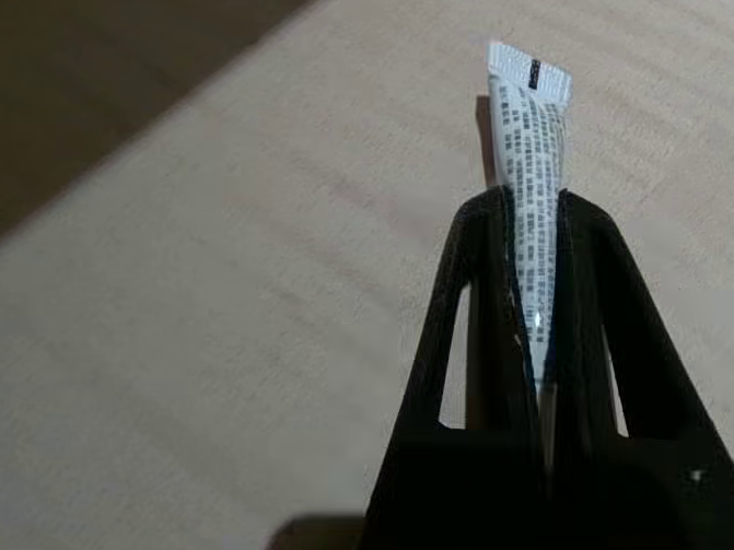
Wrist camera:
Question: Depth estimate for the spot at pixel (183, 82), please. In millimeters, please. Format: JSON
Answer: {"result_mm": 137}

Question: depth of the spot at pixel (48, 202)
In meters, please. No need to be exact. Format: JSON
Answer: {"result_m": 0.13}

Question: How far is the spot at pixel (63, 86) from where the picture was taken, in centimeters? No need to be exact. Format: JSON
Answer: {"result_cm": 14}

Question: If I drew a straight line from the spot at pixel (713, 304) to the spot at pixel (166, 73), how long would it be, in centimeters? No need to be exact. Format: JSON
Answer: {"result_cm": 11}

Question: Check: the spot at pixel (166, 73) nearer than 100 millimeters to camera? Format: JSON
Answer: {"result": false}

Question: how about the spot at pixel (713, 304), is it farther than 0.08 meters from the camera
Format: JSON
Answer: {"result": true}

